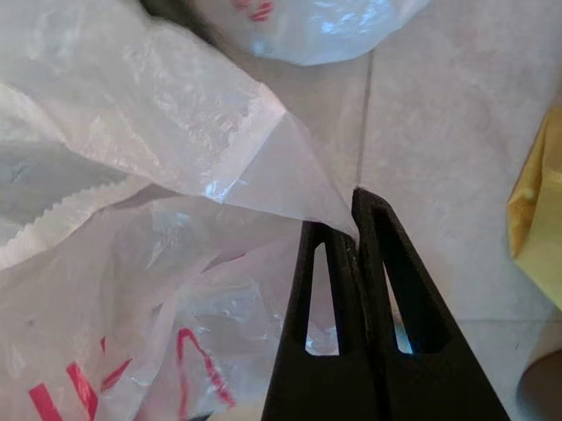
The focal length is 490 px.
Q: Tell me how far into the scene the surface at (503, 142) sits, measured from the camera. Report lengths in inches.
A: 17.6 inches
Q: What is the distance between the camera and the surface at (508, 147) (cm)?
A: 45.0 centimeters
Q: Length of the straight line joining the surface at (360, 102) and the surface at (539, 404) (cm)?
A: 37.0 centimeters
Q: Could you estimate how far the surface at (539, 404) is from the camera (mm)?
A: 494 millimeters
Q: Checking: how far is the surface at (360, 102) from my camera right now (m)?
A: 0.426 meters
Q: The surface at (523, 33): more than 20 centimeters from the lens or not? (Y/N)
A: Y
